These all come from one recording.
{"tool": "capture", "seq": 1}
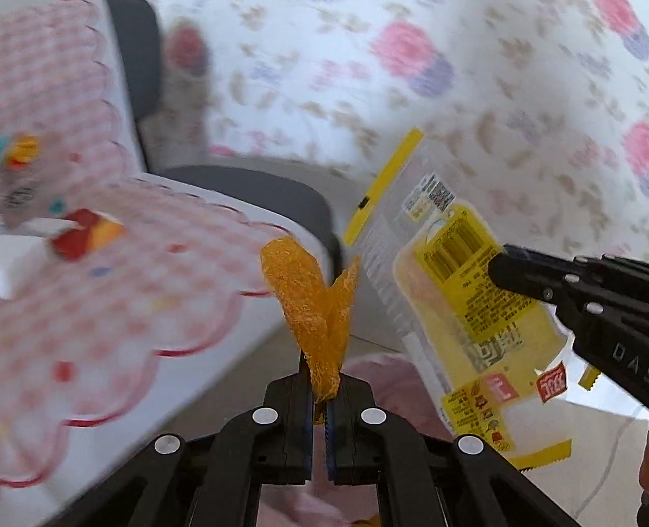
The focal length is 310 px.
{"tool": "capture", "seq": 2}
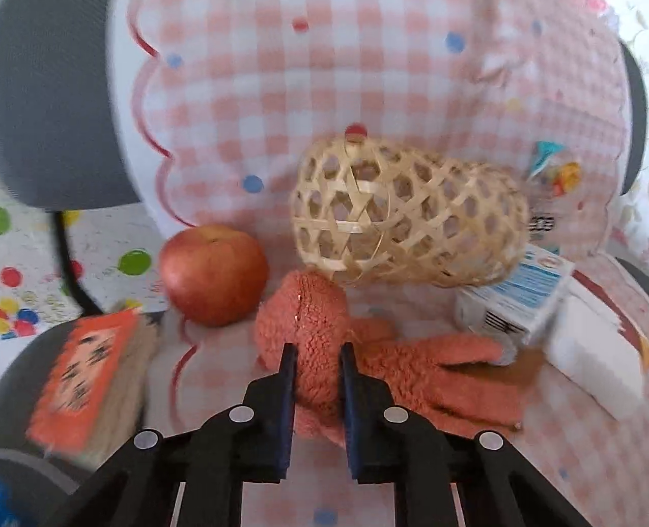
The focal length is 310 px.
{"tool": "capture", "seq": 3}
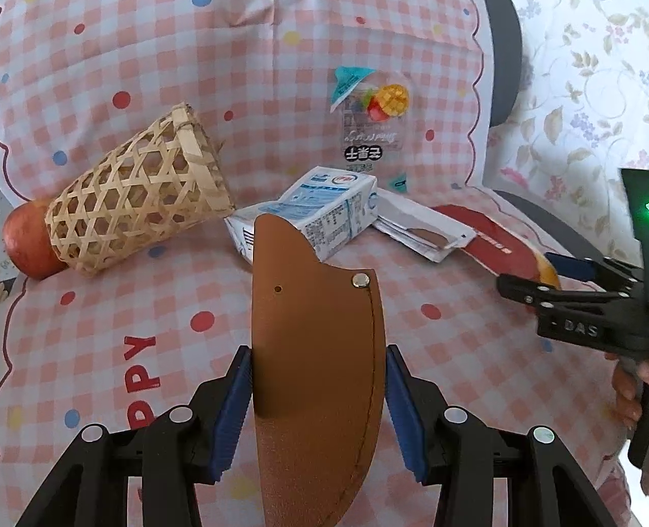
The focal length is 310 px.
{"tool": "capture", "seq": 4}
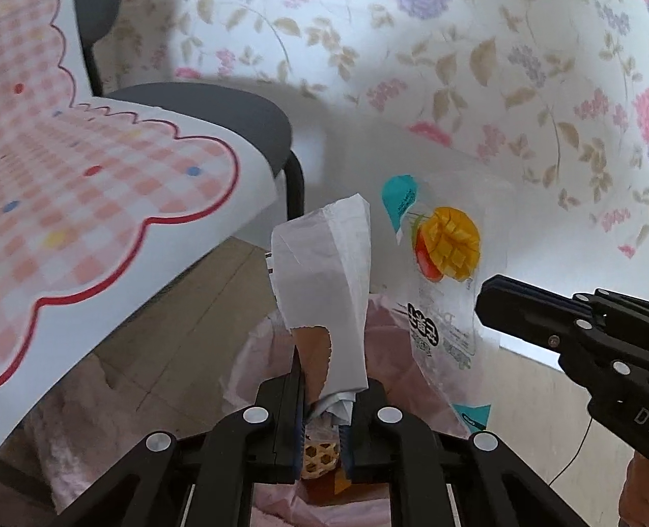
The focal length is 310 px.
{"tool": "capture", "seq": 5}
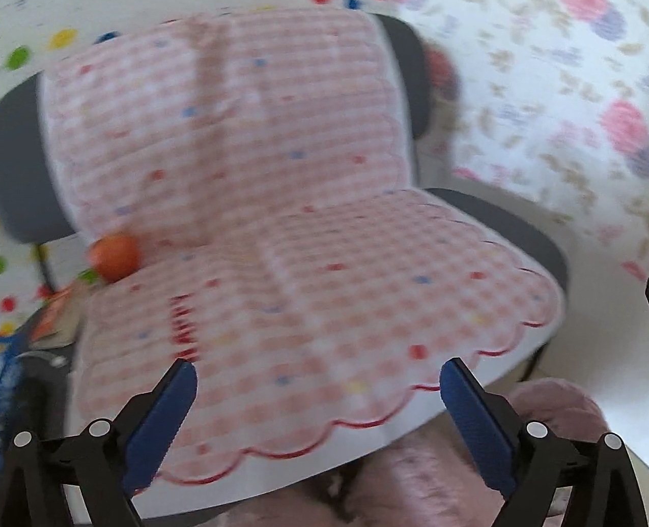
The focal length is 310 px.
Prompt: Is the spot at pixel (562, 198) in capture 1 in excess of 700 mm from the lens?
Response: no

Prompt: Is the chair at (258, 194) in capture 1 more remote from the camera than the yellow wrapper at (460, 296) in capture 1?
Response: yes

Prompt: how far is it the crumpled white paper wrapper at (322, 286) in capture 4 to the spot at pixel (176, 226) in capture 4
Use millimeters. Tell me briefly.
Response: Roughly 105 mm in a straight line.

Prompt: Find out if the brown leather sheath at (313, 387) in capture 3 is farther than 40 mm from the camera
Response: yes

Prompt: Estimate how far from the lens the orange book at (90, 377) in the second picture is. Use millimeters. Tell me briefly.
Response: Around 140 mm.

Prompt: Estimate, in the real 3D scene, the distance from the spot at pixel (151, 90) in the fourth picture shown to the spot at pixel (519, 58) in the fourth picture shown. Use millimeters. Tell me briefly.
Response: Estimated: 515 mm.

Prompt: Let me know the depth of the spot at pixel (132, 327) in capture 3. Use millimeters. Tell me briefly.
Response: It's roughly 166 mm from the lens.

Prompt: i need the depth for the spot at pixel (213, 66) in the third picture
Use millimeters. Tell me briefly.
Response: Roughly 200 mm.

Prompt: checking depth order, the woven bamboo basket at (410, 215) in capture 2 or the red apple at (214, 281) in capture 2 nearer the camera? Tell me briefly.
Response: It's the woven bamboo basket.

